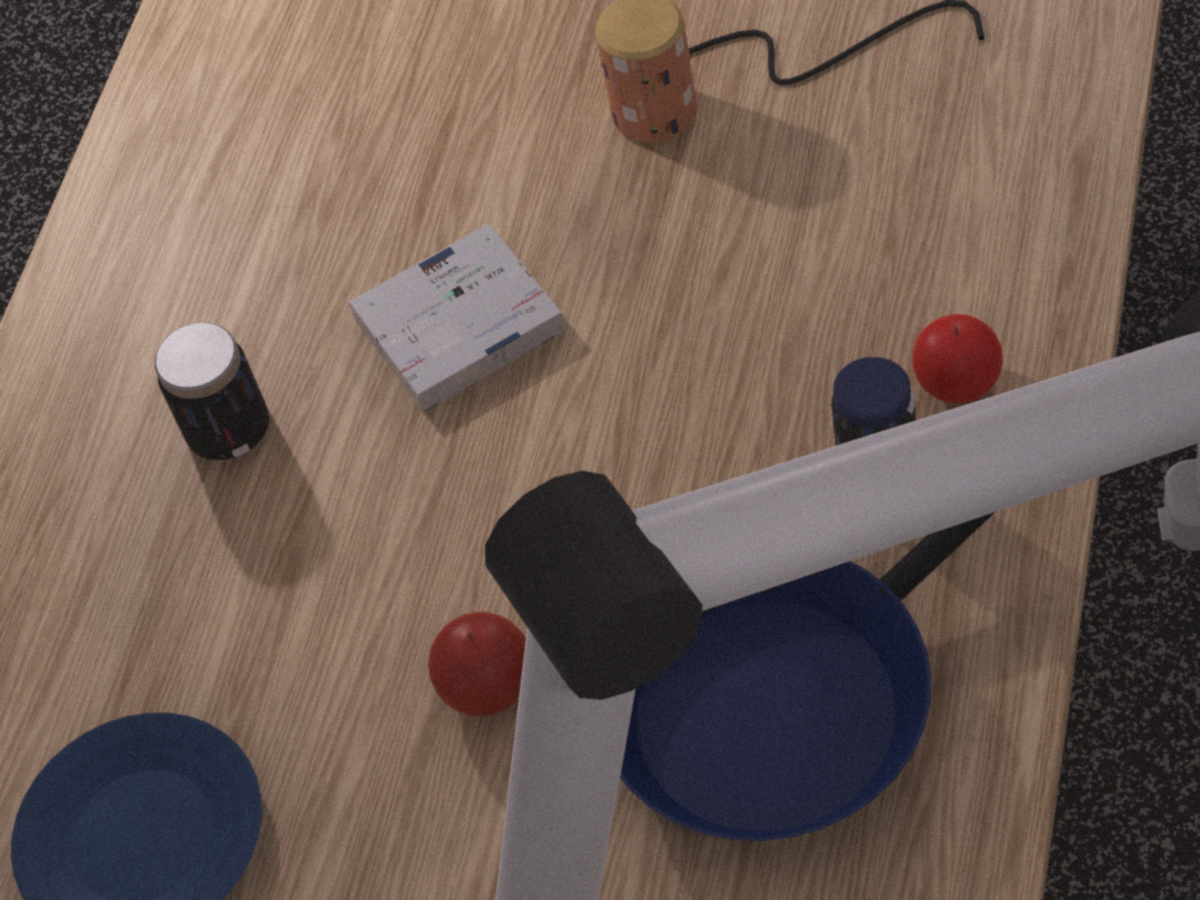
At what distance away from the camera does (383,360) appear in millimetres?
1994

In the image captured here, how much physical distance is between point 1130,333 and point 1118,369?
1458 mm

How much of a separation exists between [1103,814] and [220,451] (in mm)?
984

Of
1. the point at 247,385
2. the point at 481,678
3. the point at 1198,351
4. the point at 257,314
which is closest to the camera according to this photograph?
the point at 1198,351

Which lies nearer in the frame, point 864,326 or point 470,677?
point 470,677

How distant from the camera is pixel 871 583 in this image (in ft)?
5.779

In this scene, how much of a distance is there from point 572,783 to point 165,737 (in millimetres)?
621

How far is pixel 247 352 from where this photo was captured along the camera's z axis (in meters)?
2.019

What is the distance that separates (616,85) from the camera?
2038mm

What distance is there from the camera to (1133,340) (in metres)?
2.715

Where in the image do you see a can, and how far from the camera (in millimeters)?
(647, 69), 2010 millimeters

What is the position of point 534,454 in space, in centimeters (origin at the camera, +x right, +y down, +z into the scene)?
(-5.1, 0.4, 192.0)

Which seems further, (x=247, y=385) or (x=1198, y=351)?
(x=247, y=385)

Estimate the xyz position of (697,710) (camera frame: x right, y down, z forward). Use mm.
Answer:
(70, 188, 1766)

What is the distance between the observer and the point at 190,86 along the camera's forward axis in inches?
86.78

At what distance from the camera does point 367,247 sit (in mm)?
2066

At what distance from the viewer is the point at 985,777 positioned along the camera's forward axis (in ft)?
5.604

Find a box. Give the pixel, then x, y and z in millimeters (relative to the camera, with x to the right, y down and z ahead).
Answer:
[457,317], at (-115, -107, 1977)

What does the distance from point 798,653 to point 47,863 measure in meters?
0.563
